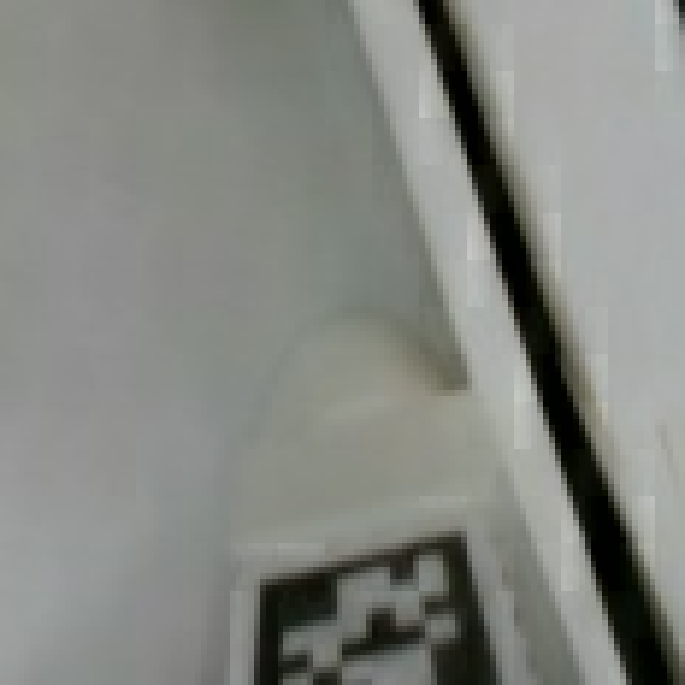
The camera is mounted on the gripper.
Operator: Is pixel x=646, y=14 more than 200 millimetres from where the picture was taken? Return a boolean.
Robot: false
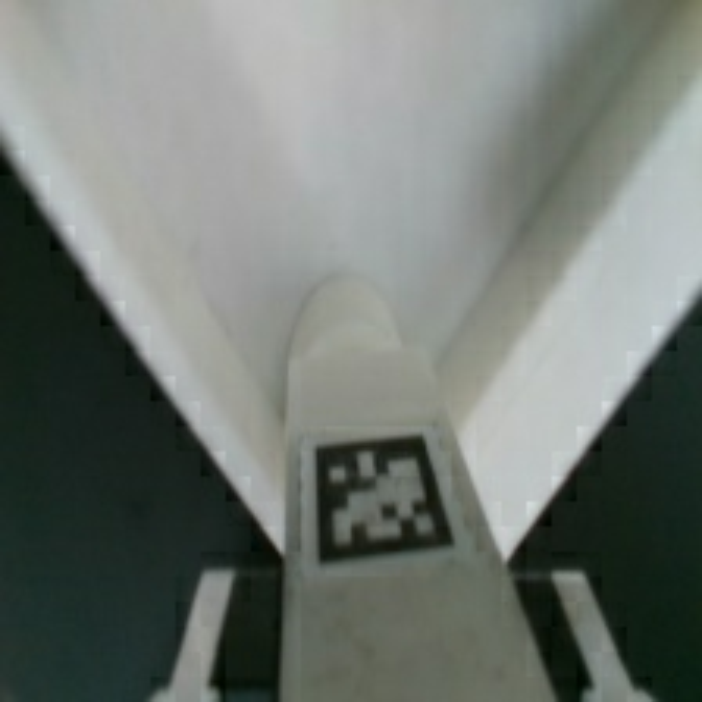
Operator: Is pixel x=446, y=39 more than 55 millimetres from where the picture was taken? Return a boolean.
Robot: true
